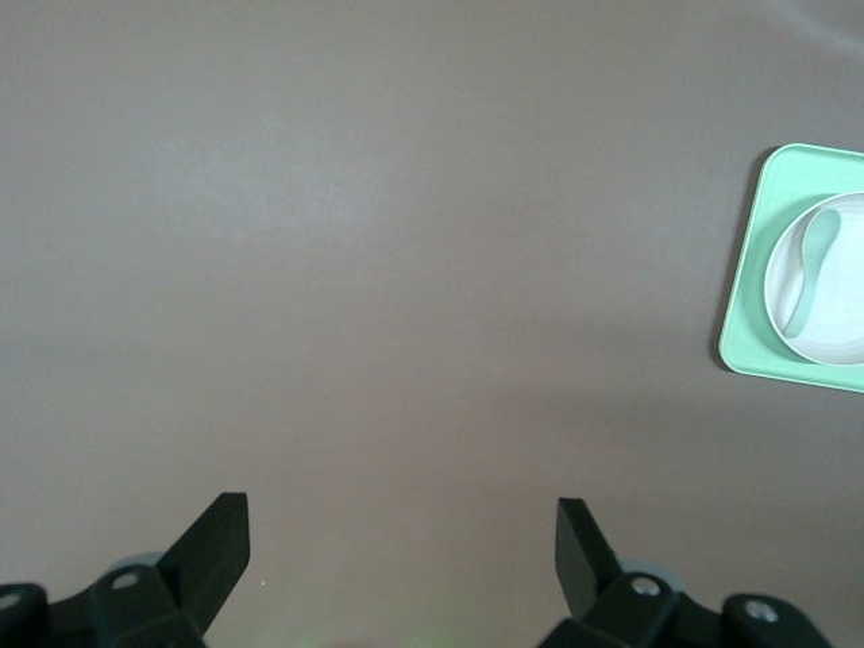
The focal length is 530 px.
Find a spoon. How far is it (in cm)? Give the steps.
Pixel: (824, 228)
Opposite edges: (785, 335), (829, 209)
Apparent span = √((829 - 785)² + (335 - 209)²) = 133 px
Actual span ≈ 14.6 cm
Depth = focal length × actual span / apparent span = 530 × 14.6 / 133 = 58.2 cm
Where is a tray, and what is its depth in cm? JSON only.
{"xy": [802, 174], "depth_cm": 58.9}
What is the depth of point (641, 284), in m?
0.612
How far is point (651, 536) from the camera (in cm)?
65.3
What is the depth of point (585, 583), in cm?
12.0
